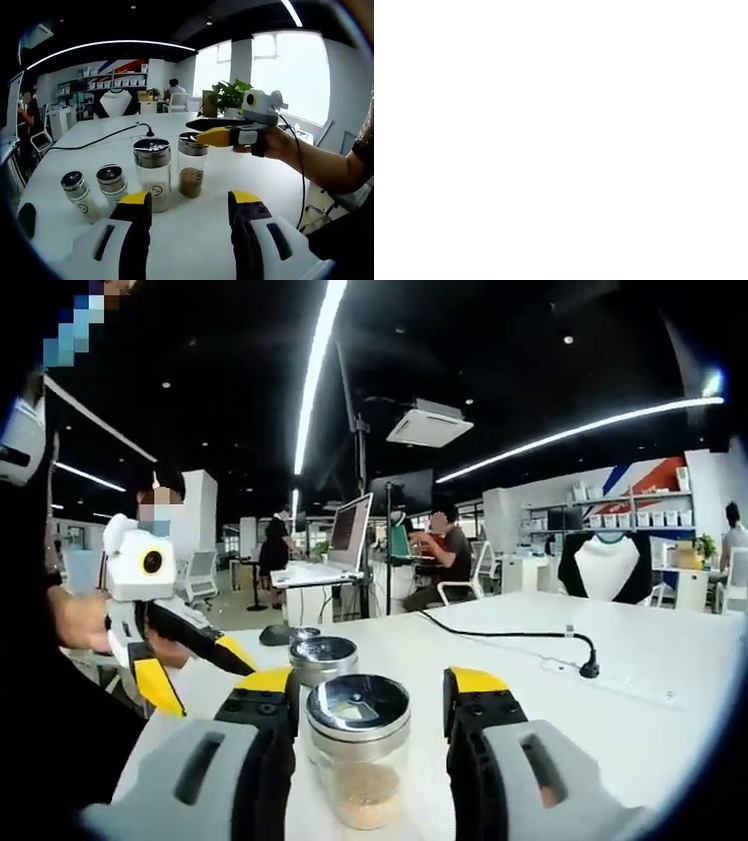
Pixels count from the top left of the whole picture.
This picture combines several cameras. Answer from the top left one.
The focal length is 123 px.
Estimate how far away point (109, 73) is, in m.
3.71
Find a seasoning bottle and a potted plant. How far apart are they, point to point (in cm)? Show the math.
Seasoning bottle: at (191, 166), depth ≈ 20.5 cm
Potted plant: at (229, 96), depth ≈ 86.2 cm
Gap in the image plane ≈ 46.9 cm
Depth gap = 86.2 - 20.5 = 65.7 cm
Distance = √(gap in the image plane² + depth gap²) = √(46.9² + 65.7²) = 80.7 cm
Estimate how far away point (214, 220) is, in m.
0.18
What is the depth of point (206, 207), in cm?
20.9
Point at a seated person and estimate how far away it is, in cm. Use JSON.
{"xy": [173, 90], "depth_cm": 270.0}
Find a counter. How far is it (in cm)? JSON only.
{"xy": [192, 233], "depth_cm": 15.4}
